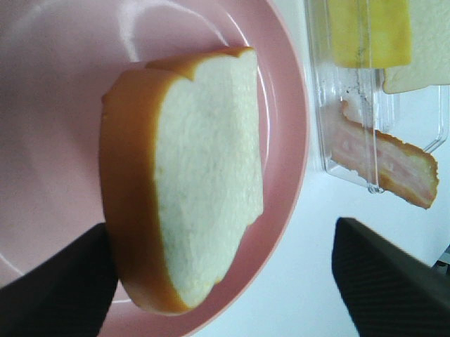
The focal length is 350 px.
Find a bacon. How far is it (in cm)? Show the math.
Position in the image: (406, 170)
Edges: (327, 122), (436, 191)
Size in pixels = sqrt((436 - 327)^2 + (191 - 122)^2) = 129 px
Physical size ≈ 9.5 cm
Distance from the camera = focal length * physical size / size in pixels = 350 * 9.5 / 129 = 25.8 cm
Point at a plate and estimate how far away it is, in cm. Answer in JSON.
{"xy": [66, 49], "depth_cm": 16.0}
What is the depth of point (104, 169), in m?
0.094
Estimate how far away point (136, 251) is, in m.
0.097
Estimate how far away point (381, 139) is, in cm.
25.3
